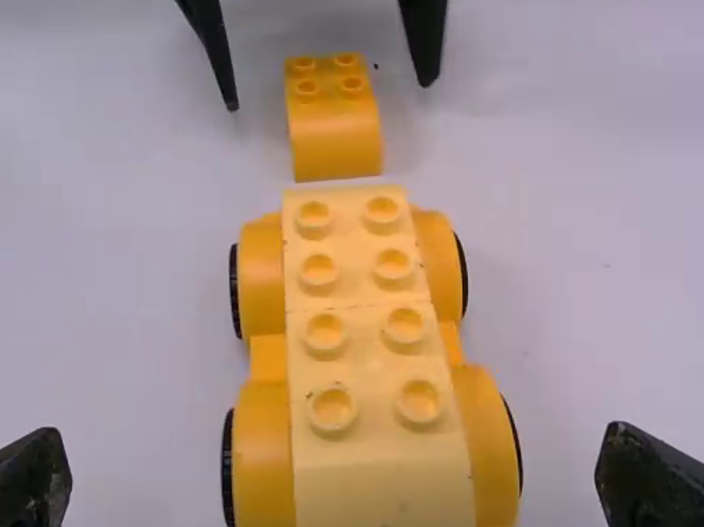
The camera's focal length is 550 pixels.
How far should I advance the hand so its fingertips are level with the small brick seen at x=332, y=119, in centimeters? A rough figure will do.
~12cm
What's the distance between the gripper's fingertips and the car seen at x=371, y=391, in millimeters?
~15mm
